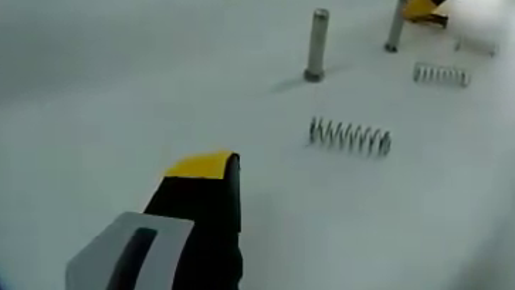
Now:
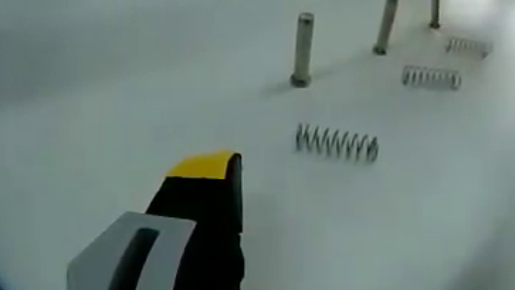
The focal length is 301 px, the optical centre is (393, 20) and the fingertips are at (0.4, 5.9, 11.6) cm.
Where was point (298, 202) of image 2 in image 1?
[310, 195]
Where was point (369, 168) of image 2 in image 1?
[380, 163]
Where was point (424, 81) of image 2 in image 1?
[435, 78]
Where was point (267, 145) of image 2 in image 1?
[277, 140]
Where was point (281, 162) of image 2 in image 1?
[291, 157]
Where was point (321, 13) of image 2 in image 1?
[335, 9]
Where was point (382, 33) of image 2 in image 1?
[393, 30]
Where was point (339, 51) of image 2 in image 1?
[351, 48]
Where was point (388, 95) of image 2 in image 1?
[399, 92]
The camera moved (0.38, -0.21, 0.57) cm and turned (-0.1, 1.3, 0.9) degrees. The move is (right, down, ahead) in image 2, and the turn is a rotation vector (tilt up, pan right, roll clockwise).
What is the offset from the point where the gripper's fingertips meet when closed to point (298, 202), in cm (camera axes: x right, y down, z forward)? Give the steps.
Same point in image 1: (310, 195)
Lens distortion: too large to triangulate
Depth ≈ 13.5 cm
Right of the camera ≈ -5.1 cm
Down from the camera ≈ 9.8 cm
Offset = (right, down, depth) - fingertips = (-5.1, 9.8, 13.5) - (0.4, 5.9, 11.6) = (-5.5, 3.9, 1.9) cm
Between the fingers? no
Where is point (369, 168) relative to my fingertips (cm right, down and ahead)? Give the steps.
Same point in image 1: (380, 163)
Lens distortion: too large to triangulate
Depth ≈ 16.9 cm
Right of the camera ≈ -1.4 cm
Down from the camera ≈ 9.2 cm
Offset = (right, down, depth) - fingertips = (-1.4, 9.2, 16.9) - (0.4, 5.9, 11.6) = (-1.8, 3.3, 5.3) cm
Between the fingers? no
